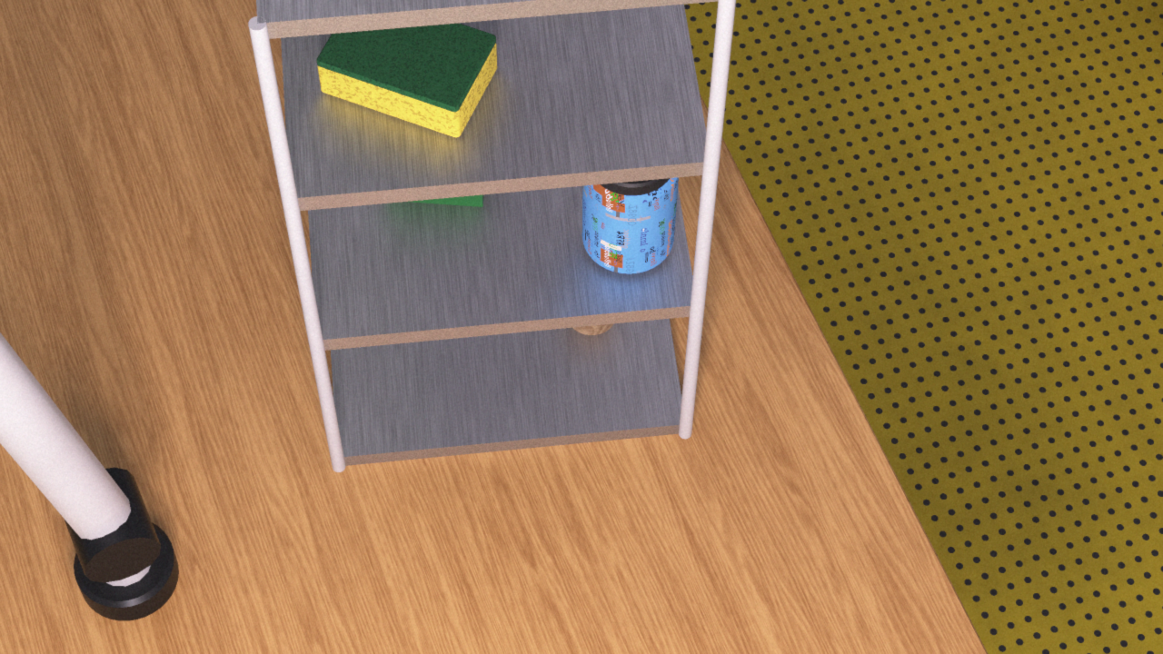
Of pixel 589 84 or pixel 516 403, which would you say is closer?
pixel 589 84

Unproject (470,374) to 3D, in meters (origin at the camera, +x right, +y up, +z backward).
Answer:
(-0.099, -0.042, -1.983)

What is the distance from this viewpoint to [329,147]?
1625 mm

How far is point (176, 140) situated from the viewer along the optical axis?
213.5cm

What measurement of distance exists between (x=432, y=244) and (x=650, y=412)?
273 millimetres

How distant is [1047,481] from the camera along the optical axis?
2.783 metres

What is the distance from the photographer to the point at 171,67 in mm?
2180

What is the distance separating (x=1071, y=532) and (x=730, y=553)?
0.963m

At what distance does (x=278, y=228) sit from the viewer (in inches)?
82.00

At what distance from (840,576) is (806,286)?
1.066 meters

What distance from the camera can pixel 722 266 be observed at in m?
2.064

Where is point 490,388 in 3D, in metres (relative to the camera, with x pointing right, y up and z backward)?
(-0.081, -0.054, -1.976)

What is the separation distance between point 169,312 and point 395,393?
9.11 inches

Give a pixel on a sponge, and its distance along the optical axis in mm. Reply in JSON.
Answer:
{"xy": [412, 72], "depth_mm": 1614}

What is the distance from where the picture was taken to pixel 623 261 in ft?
5.847

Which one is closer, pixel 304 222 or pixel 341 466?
pixel 341 466

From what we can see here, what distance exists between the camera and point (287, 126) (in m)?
1.634

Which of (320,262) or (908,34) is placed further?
(908,34)
